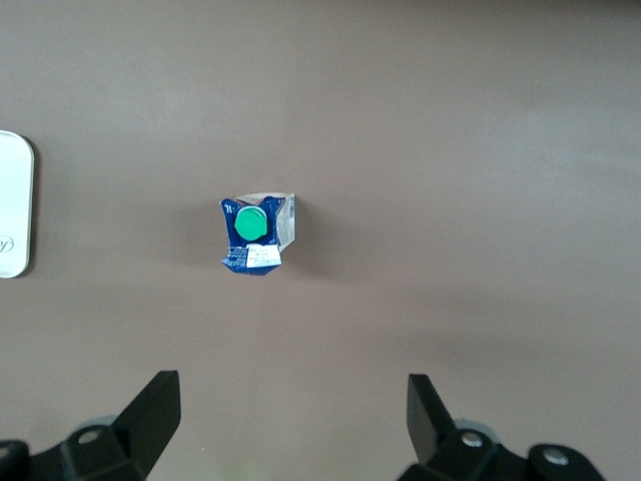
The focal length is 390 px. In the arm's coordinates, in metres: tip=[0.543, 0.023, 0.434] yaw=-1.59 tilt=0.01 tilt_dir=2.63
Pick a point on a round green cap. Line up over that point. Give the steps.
Round green cap: pixel (250, 224)
Where the gripper would land: (314, 245)
Offset right in the picture ≈ -0.061 m
Offset up in the picture ≈ 0.048 m
Picture right, in the arm's axes = (cos(yaw), sin(yaw)) = (cos(-1.59), sin(-1.59)) = (-0.019, -1.000)
Picture up, in the arm's axes = (-sin(yaw), cos(yaw)) = (1.000, -0.019)
Move = offset right * picture right + offset up * picture up = -0.061 * (-0.019, -1.000) + 0.048 * (1.000, -0.019) = (0.049, 0.060) m
New position = tip + move = (0.543, 0.023) + (0.049, 0.060) = (0.592, 0.083) m
Length of the move = sqrt(0.049^2 + 0.060^2) = 0.077 m
Lined up to begin with (within 0.02 m)? 0.077 >= 0.02, so no
